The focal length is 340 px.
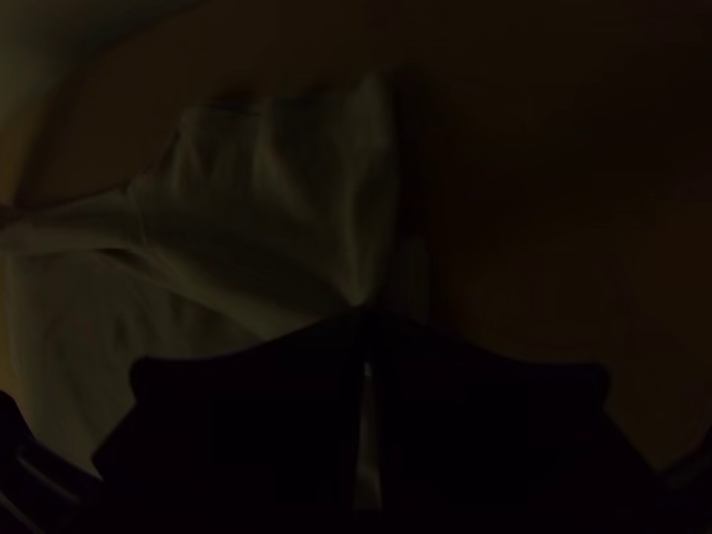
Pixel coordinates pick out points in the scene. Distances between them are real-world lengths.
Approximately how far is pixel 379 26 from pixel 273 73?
80mm

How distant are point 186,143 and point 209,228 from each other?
2.17 inches

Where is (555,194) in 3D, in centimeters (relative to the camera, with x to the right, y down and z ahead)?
(10.8, -3.7, 15.9)

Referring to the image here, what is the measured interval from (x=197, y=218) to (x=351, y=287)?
9.6 cm

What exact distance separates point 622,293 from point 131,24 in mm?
515

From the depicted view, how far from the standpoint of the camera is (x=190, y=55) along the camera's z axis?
0.224 metres

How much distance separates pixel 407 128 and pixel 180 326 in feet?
0.587

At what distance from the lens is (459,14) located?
6.73 inches

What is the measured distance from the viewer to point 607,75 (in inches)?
5.79

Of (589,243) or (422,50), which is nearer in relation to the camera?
(589,243)

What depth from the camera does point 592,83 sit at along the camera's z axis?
0.150m

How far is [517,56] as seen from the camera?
162 millimetres

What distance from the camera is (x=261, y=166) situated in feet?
0.540

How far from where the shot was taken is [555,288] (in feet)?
0.521

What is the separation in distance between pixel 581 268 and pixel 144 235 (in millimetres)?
257

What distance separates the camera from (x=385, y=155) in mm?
156

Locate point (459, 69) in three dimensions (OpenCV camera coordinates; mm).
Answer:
(62, -117, 172)

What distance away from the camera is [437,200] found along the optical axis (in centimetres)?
17.4

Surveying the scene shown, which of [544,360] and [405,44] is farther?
[405,44]

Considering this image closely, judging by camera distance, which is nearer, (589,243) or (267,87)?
(589,243)

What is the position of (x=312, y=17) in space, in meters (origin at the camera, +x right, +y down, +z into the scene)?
(-0.033, -0.179, 0.196)
